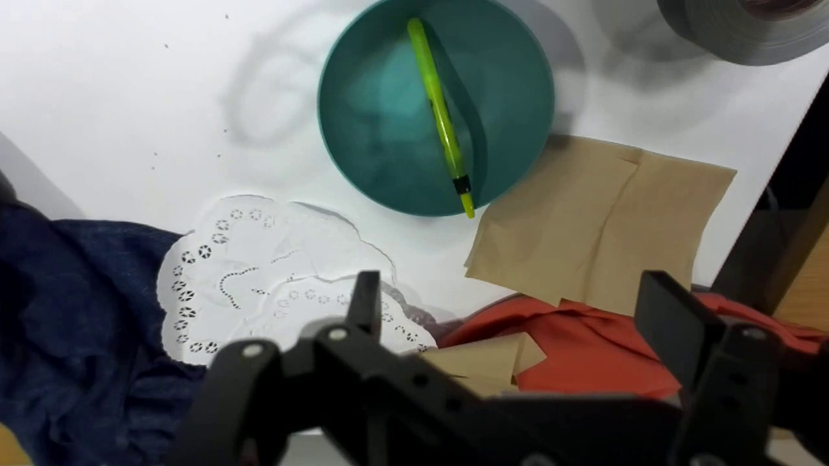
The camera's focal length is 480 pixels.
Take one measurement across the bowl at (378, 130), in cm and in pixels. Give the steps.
Actual size ≈ 16.9 cm
Edges: (318, 108), (552, 108)
Size in the image = 552 − 318 = 234 px
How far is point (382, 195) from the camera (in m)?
0.383
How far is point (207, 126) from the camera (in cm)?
40.5
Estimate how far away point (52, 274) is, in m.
0.434
